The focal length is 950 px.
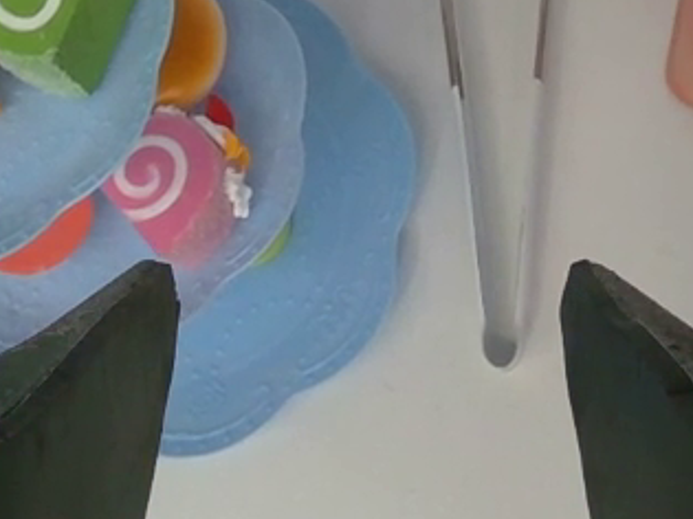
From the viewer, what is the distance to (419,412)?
18.64 inches

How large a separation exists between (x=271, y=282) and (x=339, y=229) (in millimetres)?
46

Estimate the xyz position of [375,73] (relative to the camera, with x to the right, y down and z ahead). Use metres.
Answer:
(0.016, -0.102, 0.515)

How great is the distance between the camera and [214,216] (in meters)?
0.382

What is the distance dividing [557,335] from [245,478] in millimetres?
171

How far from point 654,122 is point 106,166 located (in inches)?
11.32

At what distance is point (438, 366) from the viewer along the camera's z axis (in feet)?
1.560

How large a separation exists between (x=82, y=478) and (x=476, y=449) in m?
0.376

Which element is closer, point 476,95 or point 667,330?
point 667,330

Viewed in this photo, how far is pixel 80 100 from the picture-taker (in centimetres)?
32.5

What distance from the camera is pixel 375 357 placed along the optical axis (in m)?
0.484

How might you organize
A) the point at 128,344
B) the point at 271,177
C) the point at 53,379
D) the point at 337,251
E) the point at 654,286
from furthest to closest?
the point at 337,251, the point at 654,286, the point at 271,177, the point at 128,344, the point at 53,379

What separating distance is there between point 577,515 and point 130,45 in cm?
29.1

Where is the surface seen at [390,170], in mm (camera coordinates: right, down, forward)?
(23, -47, 488)

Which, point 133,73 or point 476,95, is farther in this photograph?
point 476,95

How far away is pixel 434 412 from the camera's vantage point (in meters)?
0.471

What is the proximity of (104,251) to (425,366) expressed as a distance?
0.552 feet

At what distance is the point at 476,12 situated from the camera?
0.507 metres

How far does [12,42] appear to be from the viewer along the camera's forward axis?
297 millimetres

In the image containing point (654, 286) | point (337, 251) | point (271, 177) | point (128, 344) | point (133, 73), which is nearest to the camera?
point (128, 344)

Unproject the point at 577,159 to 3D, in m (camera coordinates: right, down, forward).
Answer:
(0.118, -0.052, 0.479)

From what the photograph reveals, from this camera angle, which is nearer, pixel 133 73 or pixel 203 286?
pixel 133 73

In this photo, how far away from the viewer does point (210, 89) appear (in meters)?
0.403
